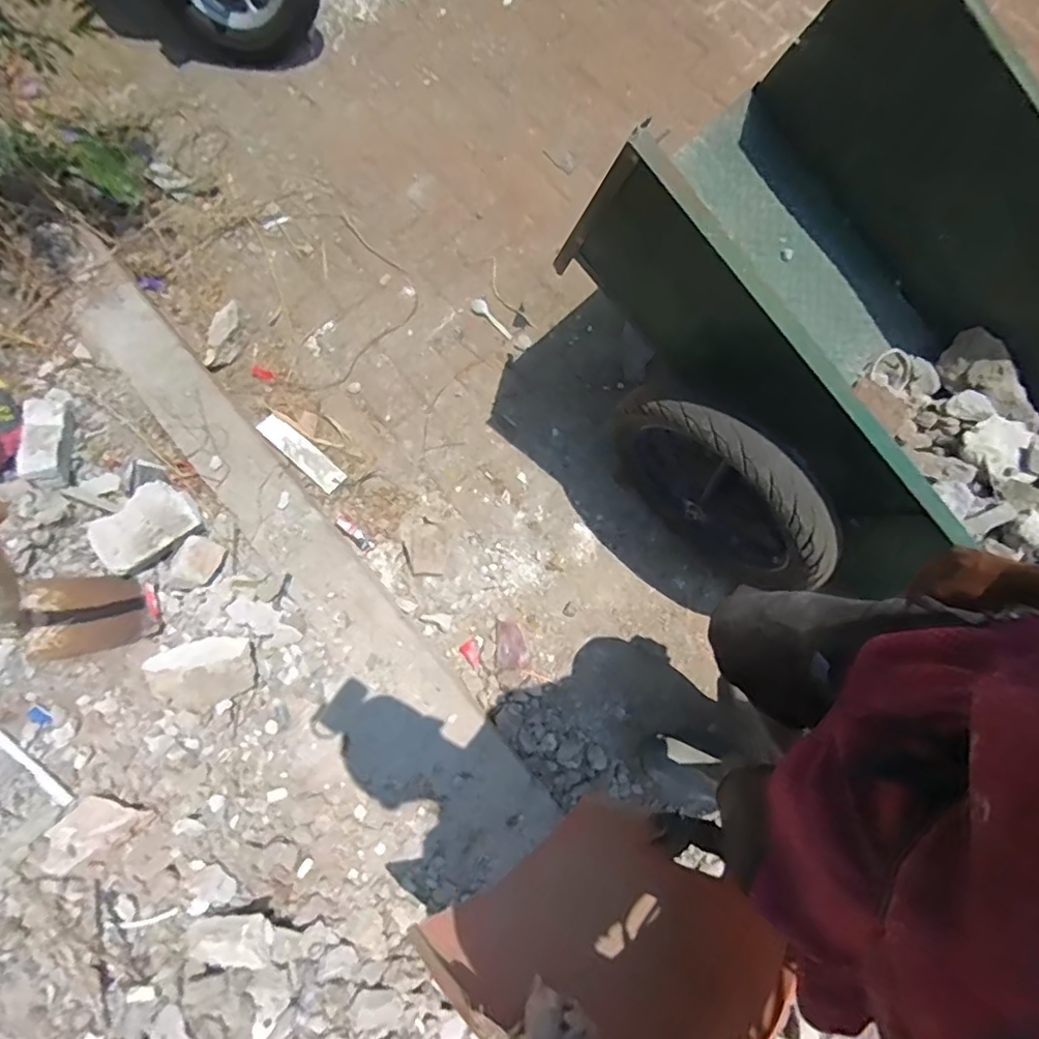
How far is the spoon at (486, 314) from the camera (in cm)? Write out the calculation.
Edges: (475, 299), (508, 340)
True size parallel to the image plane ≈ 13.2 cm
Apparent size = √((508 - 475)² + (340 - 299)²) = 53 px
Focal length ≈ 600 px
Depth = focal length · true size / apparent size = 600 · 13.2 / 53 = 149.4 cm
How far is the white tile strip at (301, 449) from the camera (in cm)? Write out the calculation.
Edges: (263, 419), (340, 486)
True size parallel to the image plane ≈ 24.0 cm
Apparent size = √((340 - 263)² + (486 - 419)²) = 102 px
Depth = focal length · true size / apparent size = 600 · 24.0 / 102 = 141.2 cm
